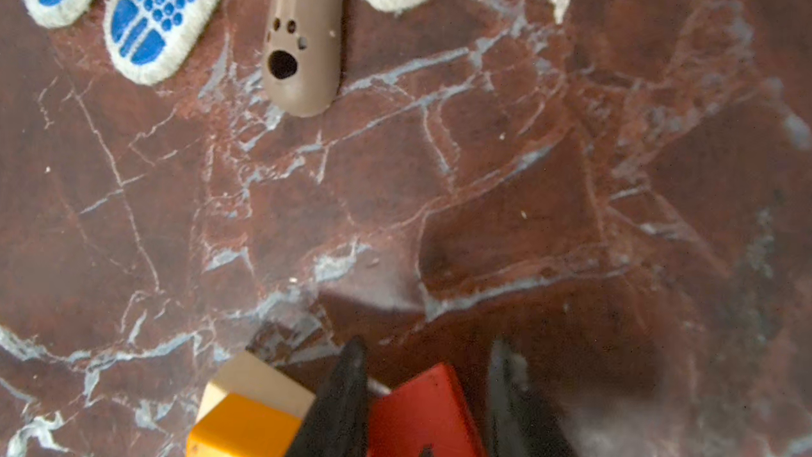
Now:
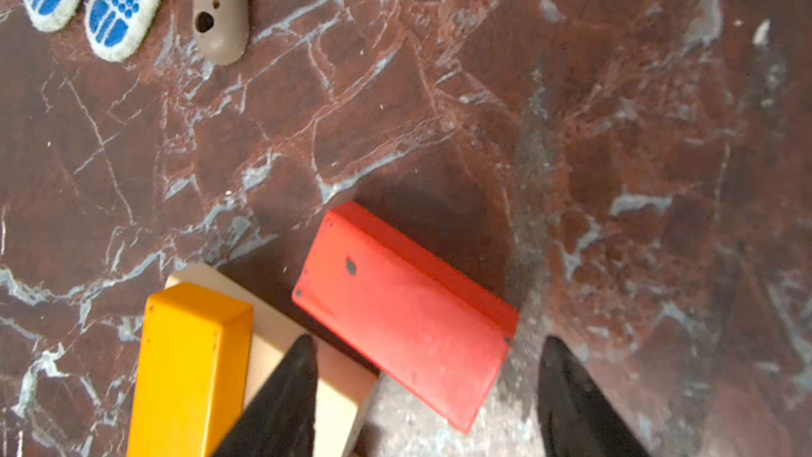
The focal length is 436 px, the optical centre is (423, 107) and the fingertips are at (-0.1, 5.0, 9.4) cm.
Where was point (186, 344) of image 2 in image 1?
out of view
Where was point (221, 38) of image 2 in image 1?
[302, 84]
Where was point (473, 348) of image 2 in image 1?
out of view
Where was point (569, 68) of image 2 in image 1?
out of view
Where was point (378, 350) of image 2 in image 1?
out of view
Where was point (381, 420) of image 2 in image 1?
out of view
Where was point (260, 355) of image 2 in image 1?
out of view
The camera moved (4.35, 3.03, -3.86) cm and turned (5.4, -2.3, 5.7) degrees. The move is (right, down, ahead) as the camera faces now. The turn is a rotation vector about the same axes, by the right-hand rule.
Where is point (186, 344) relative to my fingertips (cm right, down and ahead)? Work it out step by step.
In image 1: out of view, so can't triangulate
Depth by eye ≈ 12.5 cm
Right of the camera ≈ -6.8 cm
Down from the camera ≈ 6.4 cm
From the fingertips = (right, down, depth) - fingertips = (-6.8, 6.4, 12.5) - (-0.1, 5.0, 9.4) = (-6.7, 1.4, 3.1) cm
If I closed now, would that point be between the fingertips? no
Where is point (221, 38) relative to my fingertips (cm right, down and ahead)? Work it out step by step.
In image 1: (302, 84)
Lens distortion: small
Without the rotation = (302, 84) rotated by (-5.4, 2.3, -5.7) degrees = (321, 136)
Shift in x = 321 - 221 = 100 px
Pixels from centre = 321 - 423 = -102 px
Depth = (focal length × move right - pixels from centre × move ahead) / shift = (436 × 4.35 - (-102) × (-3.86)) / 100 = (1896.6 - 393.72) / 100 = 1502.88 / 100 = 15.0 cm
Right of the camera ≈ -7.0 cm
Down from the camera ≈ -2.2 cm
From the fingertips = (right, down, depth) - fingertips = (-7.0, -2.2, 15.0) - (-0.1, 5.0, 9.4) = (-6.9, -7.2, 5.6) cm
If I closed now, would that point be between the fingertips? no
